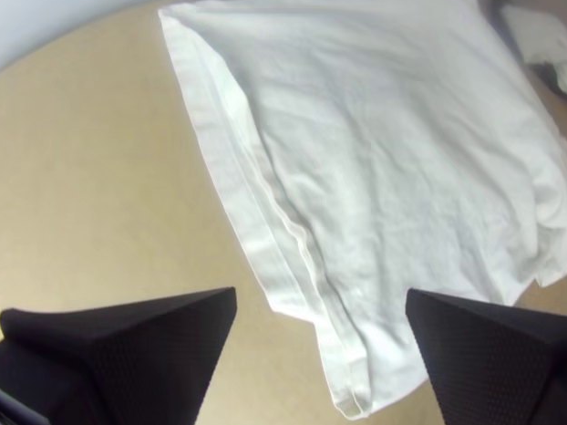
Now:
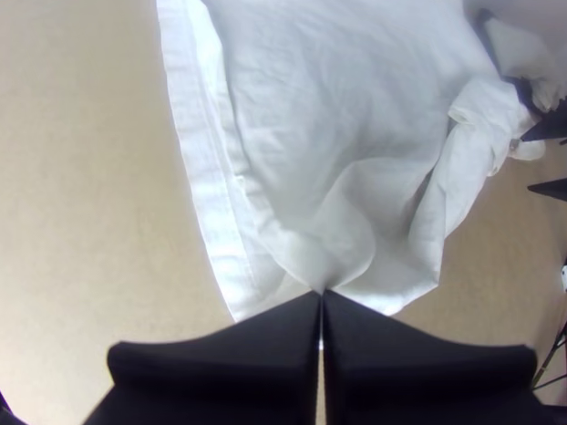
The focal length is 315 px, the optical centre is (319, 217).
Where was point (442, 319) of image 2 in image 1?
hidden
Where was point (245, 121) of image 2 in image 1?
[283, 169]
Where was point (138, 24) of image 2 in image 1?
[156, 81]
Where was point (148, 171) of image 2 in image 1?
[197, 235]
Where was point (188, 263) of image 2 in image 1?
[248, 314]
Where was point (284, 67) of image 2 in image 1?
[311, 104]
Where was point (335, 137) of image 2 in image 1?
[370, 170]
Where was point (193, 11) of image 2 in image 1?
[209, 58]
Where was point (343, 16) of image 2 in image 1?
[359, 35]
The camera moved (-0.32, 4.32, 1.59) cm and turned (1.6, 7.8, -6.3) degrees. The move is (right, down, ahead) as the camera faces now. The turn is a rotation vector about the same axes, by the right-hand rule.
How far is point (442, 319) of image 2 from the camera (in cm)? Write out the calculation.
Match in image 1: hidden, so can't triangulate
Depth ≈ 30.8 cm
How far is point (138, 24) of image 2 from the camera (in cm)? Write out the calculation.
Match in image 1: (156, 81)
Lens distortion: too large to triangulate
Depth ≈ 23.3 cm
